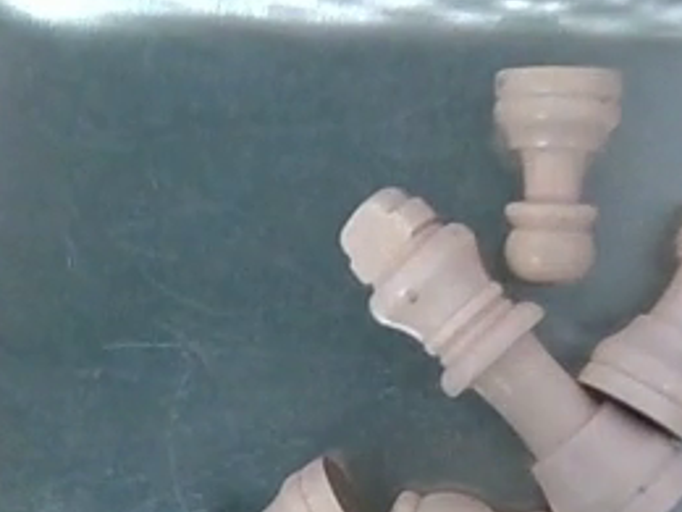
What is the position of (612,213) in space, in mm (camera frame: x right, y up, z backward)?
(38, 6, -143)

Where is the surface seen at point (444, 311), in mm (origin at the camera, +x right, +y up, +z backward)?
(13, -7, -131)

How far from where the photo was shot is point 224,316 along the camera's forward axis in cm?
14.8

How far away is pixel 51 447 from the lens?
0.489 ft

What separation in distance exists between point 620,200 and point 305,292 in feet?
0.151

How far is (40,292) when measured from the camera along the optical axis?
0.152 meters

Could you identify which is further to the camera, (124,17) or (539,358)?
(124,17)

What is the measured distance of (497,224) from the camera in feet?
0.475

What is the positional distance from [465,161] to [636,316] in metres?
0.032

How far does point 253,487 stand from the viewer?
5.69 inches

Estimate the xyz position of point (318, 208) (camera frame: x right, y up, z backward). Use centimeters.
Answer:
(-0.3, 0.6, -14.8)

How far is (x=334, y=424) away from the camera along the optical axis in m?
0.144

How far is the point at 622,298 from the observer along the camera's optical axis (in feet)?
0.464

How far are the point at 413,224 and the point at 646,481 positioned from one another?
4.4 centimetres

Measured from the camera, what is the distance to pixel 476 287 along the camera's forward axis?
0.132 metres

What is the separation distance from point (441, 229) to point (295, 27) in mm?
39

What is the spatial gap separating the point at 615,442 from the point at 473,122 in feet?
0.163

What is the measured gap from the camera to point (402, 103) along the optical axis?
0.148 m

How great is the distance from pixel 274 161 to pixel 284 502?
0.160 ft
